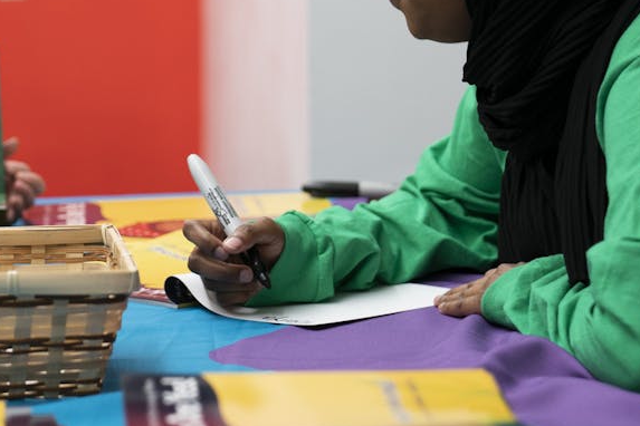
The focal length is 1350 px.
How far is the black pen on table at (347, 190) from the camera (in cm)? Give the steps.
Edges: (301, 187), (391, 192)
Physical size ~ 12.2 cm
Size in pixels = sqrt((391 - 301)**2 + (192 - 187)**2) = 90 px
Depth = focal length * physical size / size in pixels = 1350 * 12.2 / 90 = 183.0 cm
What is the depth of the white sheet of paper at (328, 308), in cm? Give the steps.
Edges: (166, 292), (434, 305)
Physical size ~ 26.0 cm
Size in pixels = sqrt((434 - 166)**2 + (305 - 292)**2) = 268 px
Depth = focal length * physical size / size in pixels = 1350 * 26.0 / 268 = 131.0 cm
